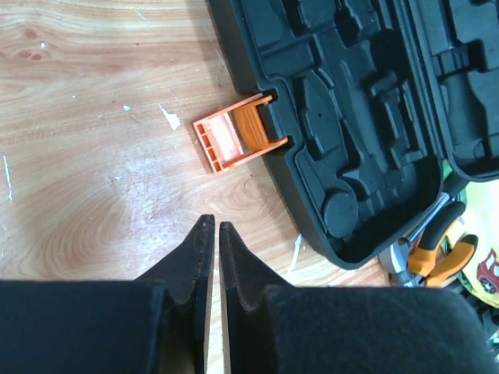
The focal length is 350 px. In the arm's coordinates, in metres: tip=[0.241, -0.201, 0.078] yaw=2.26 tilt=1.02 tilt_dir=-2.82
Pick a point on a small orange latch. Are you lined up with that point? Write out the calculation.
Small orange latch: pixel (216, 132)
Going straight down, the gripper lands at: (158, 216)
Offset right in the image ≈ 0.037 m
Offset up in the image ≈ 0.055 m
Image right, in the arm's axes = (cos(yaw), sin(yaw)) = (cos(2.26), sin(2.26)) = (-0.636, 0.772)
Image up, in the arm's axes = (-sin(yaw), cos(yaw)) = (-0.772, -0.636)
Move = offset right · image right + offset up · image up = 0.037 · (-0.636, 0.772) + 0.055 · (-0.772, -0.636) = (-0.066, -0.006) m
New position = tip + move = (0.241, -0.201) + (-0.066, -0.006) = (0.175, -0.207) m
Distance to move = √((-0.066)² + (-0.006)²) = 0.066 m
Lined up (within 0.02 m)? 0.066 ≥ 0.02, so no
